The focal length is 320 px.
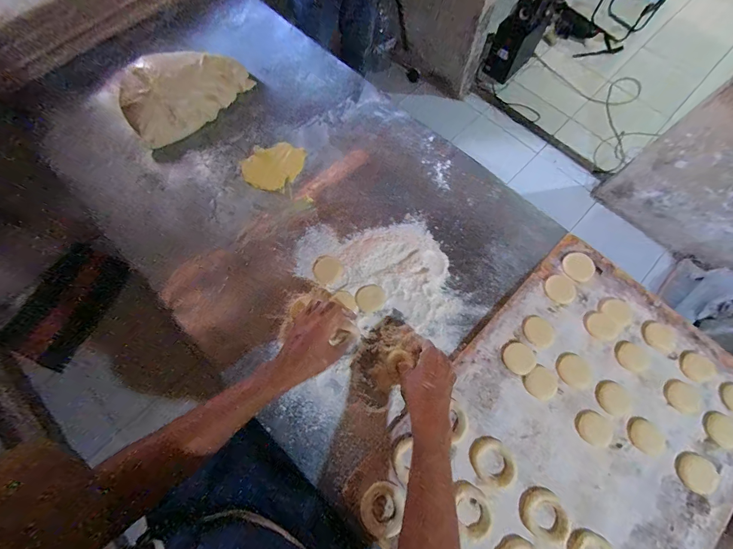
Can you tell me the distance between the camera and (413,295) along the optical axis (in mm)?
561

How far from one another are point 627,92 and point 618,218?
3.384 ft

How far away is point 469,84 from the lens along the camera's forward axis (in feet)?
6.015

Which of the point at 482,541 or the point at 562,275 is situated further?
the point at 562,275

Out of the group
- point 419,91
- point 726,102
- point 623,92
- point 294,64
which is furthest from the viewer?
point 623,92

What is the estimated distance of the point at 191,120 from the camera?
25.97 inches

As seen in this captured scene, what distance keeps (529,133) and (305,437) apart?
1.987m

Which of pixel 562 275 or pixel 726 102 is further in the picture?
pixel 726 102

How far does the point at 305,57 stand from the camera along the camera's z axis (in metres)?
0.760

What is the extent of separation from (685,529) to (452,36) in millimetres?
1930

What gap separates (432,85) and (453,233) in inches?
59.84

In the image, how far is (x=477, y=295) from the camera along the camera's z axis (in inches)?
22.56

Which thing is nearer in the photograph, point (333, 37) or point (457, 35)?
point (333, 37)

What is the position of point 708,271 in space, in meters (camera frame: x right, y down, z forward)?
(1.561, -0.012, 1.444)

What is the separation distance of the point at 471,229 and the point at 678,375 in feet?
1.314

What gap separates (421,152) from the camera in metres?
0.668

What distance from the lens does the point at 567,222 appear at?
5.397ft

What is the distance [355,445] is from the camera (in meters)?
0.489

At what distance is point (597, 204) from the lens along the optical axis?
1.623 metres

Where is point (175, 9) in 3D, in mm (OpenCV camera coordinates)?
(-534, -740, 879)

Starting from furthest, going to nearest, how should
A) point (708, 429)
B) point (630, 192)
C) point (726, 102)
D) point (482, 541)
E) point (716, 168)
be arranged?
1. point (630, 192)
2. point (716, 168)
3. point (726, 102)
4. point (708, 429)
5. point (482, 541)

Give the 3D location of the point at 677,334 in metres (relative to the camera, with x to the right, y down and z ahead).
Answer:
(0.529, 0.103, 0.538)

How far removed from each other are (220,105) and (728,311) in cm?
182.0
